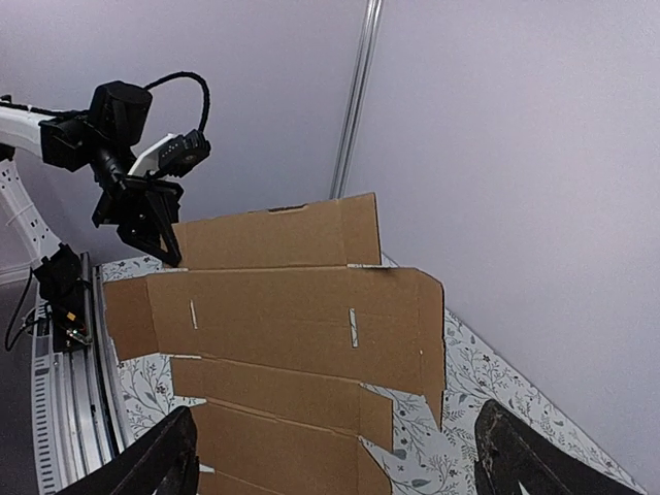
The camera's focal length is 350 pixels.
Q: Could you check which is nearer to the camera, the point at column 532, row 287 or the point at column 68, row 375?
A: the point at column 68, row 375
Q: Please tell me the depth of the point at column 234, row 195 as seen from the camera. Use centimetres.
A: 90.1 cm
Q: Give me the depth of the point at column 596, row 333. Use centimetres.
A: 50.5 cm
Q: Tell me if the point at column 96, row 46 is beyond 20 cm from the camera. (yes/no)
A: yes
Q: From where this photo was taken, how far away is the point at column 105, row 231? Use centimetres.
A: 74.5 cm
Q: Tell me the distance from the viewpoint to the point at column 611, row 414. Use centimetres.
A: 47.3 cm
Q: The point at column 234, row 195 is how far from the point at column 611, row 414? Use centimetres.
A: 101.1 cm
